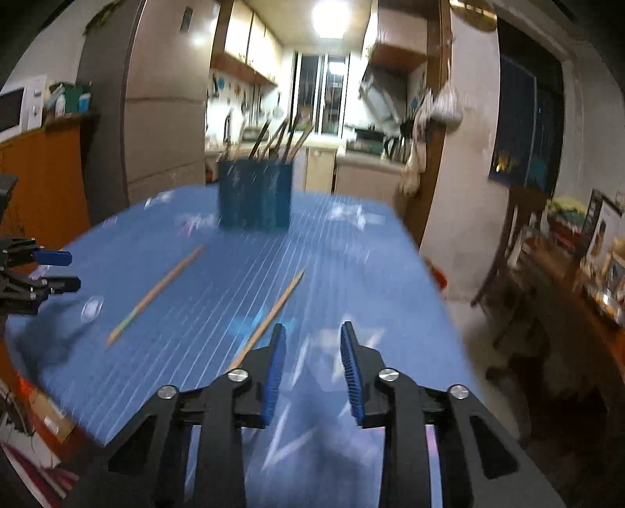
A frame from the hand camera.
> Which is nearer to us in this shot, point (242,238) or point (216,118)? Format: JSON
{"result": "point (242,238)"}
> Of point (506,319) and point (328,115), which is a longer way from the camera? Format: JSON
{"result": "point (328,115)"}
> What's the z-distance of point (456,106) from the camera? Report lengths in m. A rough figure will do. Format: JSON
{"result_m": 0.9}
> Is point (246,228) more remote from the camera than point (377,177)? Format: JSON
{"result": false}
